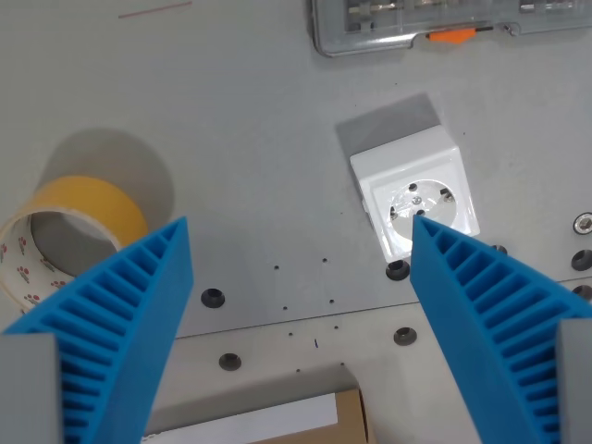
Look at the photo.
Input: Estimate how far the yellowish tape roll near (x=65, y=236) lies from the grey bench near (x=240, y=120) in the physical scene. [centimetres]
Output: 15.2
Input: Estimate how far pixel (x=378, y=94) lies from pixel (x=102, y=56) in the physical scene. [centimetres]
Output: 17.3
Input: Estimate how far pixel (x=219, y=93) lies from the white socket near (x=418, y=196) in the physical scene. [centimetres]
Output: 14.2
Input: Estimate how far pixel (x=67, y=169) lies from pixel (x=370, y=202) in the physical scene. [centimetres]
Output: 20.3
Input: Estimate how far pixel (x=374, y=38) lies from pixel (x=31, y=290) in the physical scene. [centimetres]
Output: 27.3
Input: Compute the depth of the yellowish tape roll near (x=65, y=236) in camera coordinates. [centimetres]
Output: 39.7
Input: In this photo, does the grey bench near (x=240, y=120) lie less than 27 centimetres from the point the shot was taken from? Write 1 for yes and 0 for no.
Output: 0
